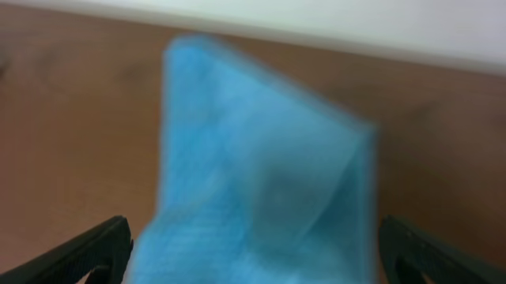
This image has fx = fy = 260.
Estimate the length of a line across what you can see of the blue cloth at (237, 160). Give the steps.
Real size ≈ 20.3 cm
Opposite edges: (160, 160), (372, 160)
Size in pixels = 372 − 160 = 212 px
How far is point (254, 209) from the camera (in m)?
0.226
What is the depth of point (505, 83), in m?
0.280
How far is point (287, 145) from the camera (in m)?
0.253
